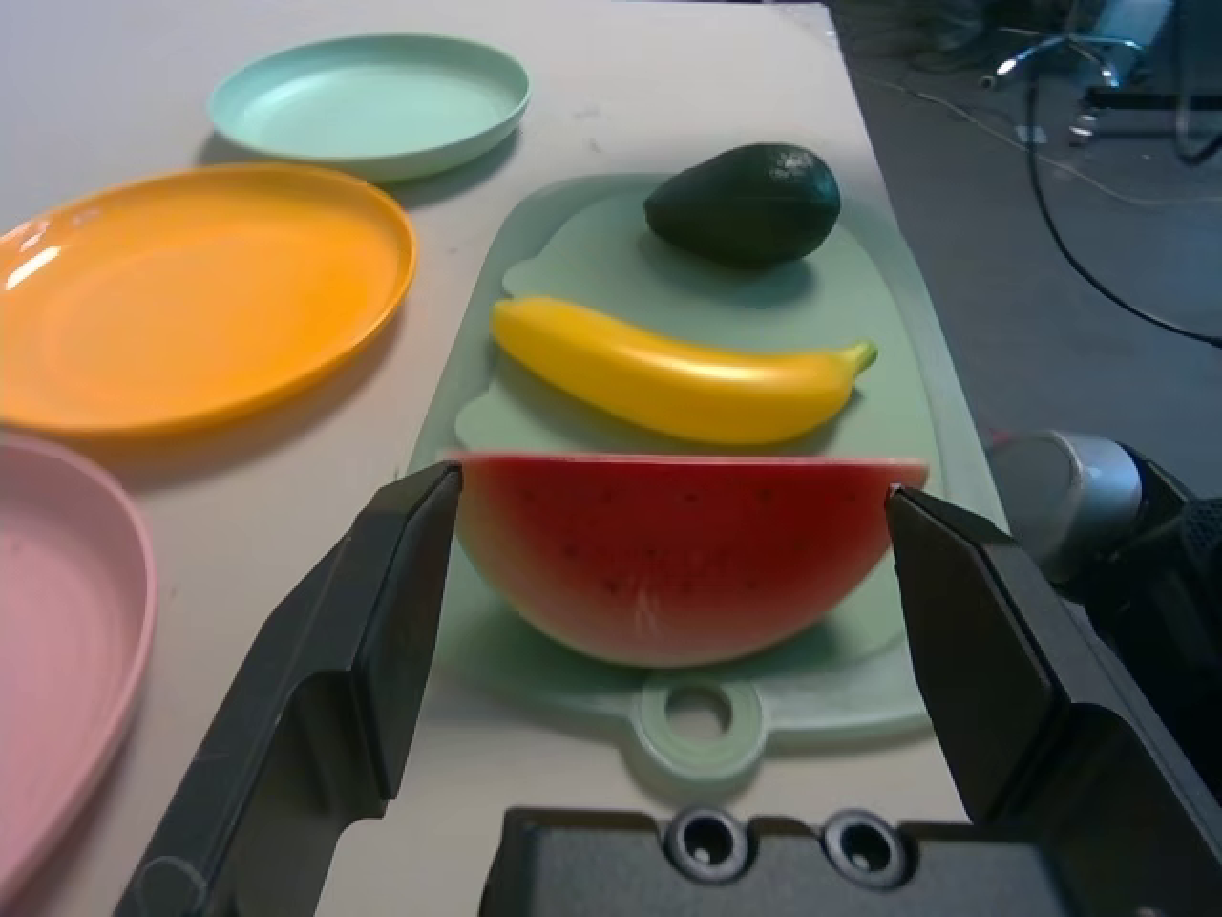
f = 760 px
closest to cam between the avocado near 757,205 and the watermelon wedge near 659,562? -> The watermelon wedge.
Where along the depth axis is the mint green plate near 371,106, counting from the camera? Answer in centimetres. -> 50.1 centimetres.
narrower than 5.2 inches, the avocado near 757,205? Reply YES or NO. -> YES.
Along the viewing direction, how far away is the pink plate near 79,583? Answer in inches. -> 9.8 inches.
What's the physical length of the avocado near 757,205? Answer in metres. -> 0.090 metres.
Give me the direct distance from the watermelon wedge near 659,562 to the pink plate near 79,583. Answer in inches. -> 7.7 inches.
